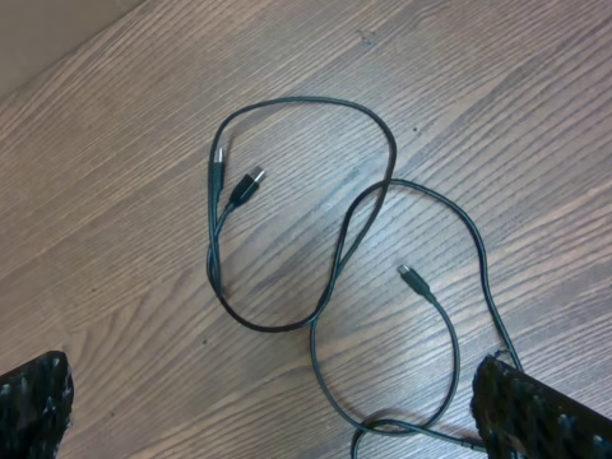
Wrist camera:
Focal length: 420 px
### How far away does the point at 68,328 sit from the point where this was shot?
~15.2in.

### How far away does the point at 109,87 sit from the point where this was shot?
~15.7in.

### How far away does the point at 125,240 sit from the point where this was shot?
~15.2in.

### How far away does the point at 199,306 sit from the point where this was shot?
~14.8in.

